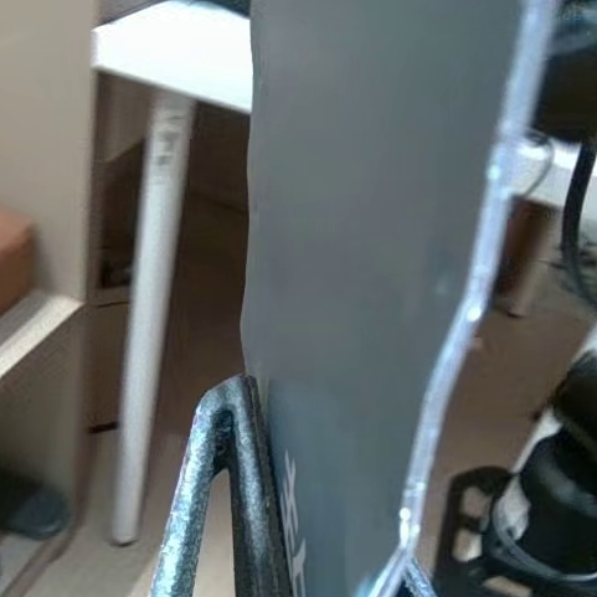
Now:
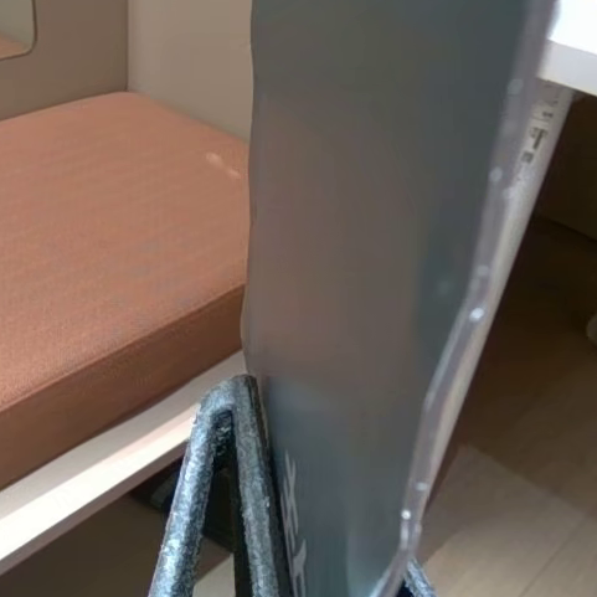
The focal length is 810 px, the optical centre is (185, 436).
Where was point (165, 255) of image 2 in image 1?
out of view
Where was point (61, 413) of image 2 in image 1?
out of view
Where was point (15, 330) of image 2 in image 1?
out of view
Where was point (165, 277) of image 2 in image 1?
out of view
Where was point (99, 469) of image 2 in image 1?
out of view
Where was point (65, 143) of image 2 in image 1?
out of view
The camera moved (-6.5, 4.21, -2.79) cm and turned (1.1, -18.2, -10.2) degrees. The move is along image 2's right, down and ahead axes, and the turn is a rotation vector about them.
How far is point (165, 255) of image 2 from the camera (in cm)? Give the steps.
In image 1: out of view, so can't triangulate
Estimated depth: about 81.4 cm
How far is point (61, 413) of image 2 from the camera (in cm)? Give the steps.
In image 1: out of view, so can't triangulate
Estimated depth: about 68.9 cm
